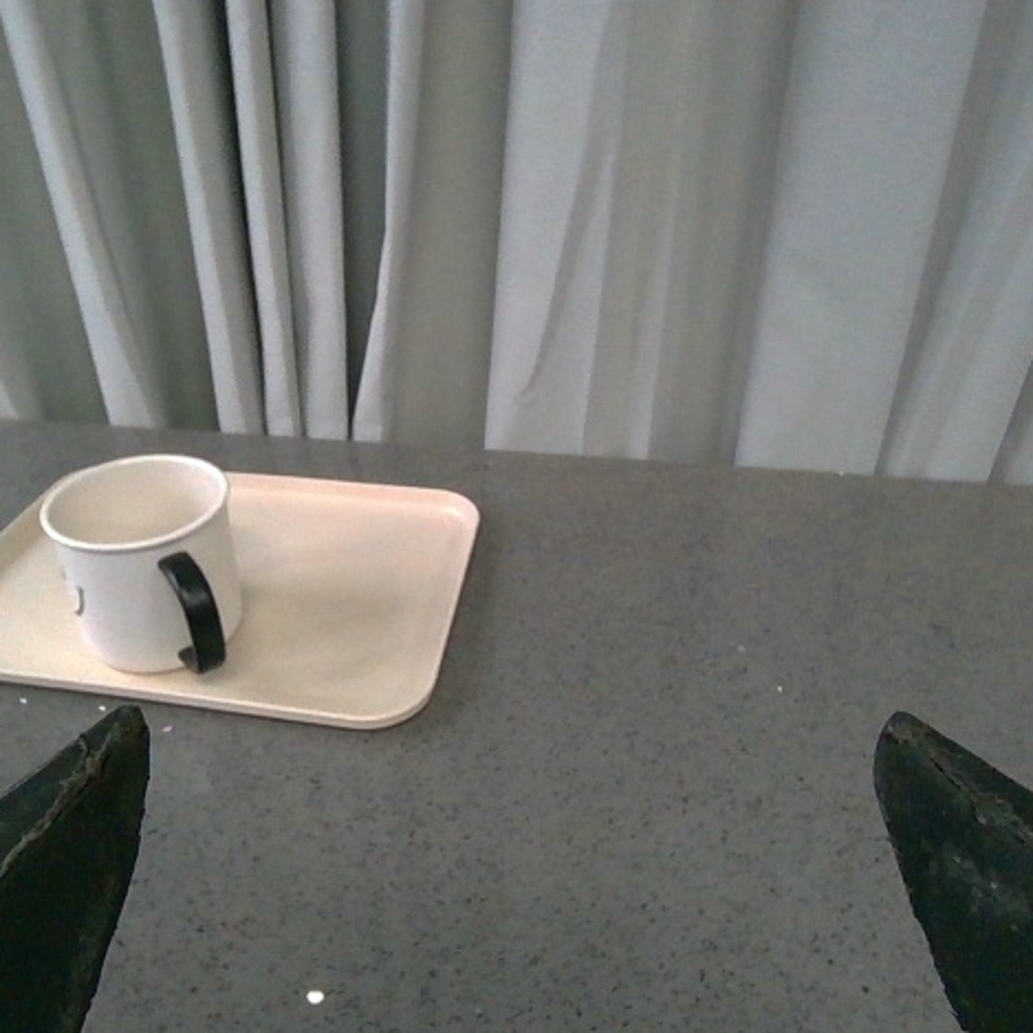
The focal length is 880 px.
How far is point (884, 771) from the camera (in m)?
0.099
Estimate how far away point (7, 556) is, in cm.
56.1
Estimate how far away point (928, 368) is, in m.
0.576
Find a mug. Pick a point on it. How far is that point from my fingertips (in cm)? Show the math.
Where the fingertips would meet: at (510, 736), depth ≈ 10.0 cm
Mug: at (183, 571), depth ≈ 41.6 cm
Ahead = object depth − fingertip depth = 41.6 − 10.0 = 31.6 cm
Right of the fingertips ≈ -13.0 cm
Down from the fingertips ≈ -0.7 cm
Straight-line distance = √(ahead² + right² + down²) = √(31.6² + (-13.0)² + (-0.7)²) = 34.2 cm
